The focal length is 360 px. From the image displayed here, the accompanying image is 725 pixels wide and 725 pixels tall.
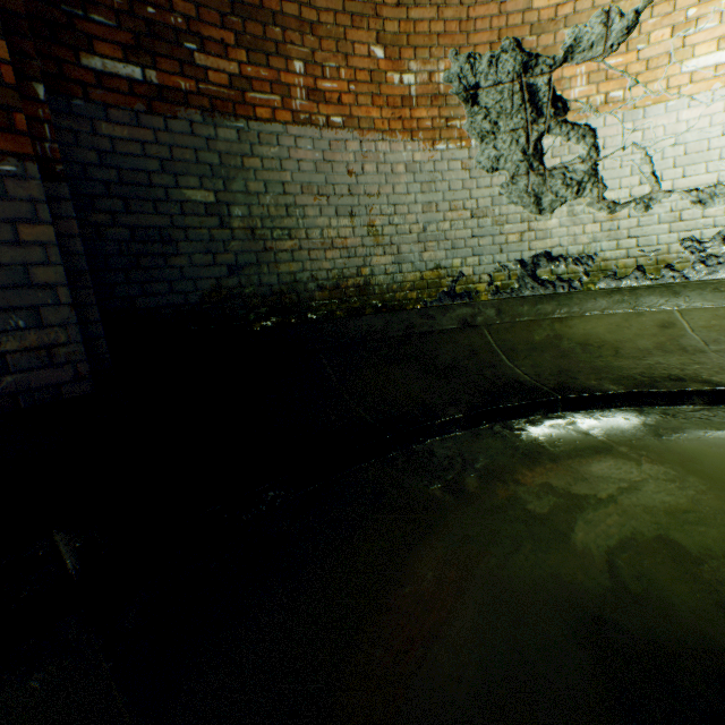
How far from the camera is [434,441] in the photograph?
7.32 feet

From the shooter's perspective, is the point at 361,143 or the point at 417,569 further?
the point at 361,143

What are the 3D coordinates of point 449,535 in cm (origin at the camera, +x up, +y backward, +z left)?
(-66, -139, -33)

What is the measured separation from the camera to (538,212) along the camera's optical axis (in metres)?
3.63

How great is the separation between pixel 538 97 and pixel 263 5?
8.20 ft

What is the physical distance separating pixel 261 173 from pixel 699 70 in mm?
3762

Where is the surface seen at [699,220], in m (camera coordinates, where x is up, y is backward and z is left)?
(1.28, -3.26, -3.03)

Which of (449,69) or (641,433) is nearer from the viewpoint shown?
(641,433)

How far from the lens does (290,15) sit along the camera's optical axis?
2.85 m

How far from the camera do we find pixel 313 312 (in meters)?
3.36

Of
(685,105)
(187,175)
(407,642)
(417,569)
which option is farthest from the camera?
(685,105)

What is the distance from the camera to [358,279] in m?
3.51

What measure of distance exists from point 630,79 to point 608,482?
12.0ft

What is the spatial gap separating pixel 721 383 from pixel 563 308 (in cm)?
152

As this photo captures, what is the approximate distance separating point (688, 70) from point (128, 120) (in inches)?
175

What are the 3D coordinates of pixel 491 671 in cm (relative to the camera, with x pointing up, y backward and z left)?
(-76, -90, -32)

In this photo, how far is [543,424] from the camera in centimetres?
231

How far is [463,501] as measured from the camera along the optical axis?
159 centimetres

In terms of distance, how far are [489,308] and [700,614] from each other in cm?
304

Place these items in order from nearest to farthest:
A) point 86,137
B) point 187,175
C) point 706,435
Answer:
point 706,435 → point 86,137 → point 187,175

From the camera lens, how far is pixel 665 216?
3.35 m

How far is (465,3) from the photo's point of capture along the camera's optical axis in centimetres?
318

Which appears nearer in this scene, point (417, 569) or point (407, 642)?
point (407, 642)
